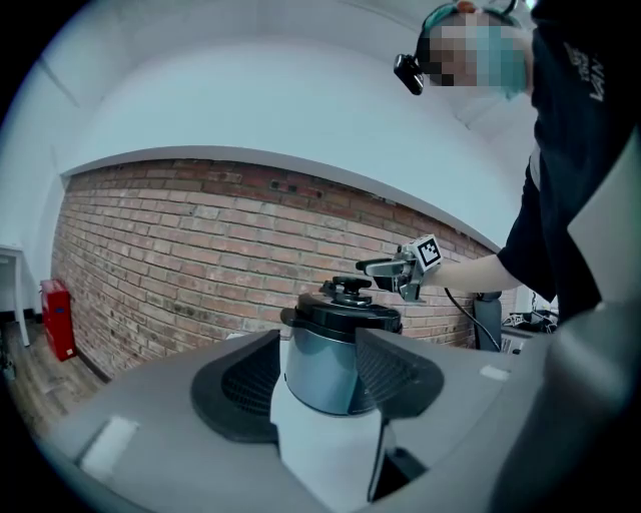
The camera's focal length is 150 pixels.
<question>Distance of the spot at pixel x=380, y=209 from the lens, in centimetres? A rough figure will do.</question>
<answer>~69 cm</answer>
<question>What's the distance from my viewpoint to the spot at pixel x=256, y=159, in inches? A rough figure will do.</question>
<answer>~20 in</answer>
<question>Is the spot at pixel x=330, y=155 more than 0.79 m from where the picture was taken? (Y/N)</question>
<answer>N</answer>
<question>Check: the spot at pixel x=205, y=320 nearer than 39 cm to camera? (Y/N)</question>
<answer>N</answer>
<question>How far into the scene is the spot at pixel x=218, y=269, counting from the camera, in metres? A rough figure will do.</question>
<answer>~0.53 m</answer>
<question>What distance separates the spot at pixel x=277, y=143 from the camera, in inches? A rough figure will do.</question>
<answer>~19 in</answer>
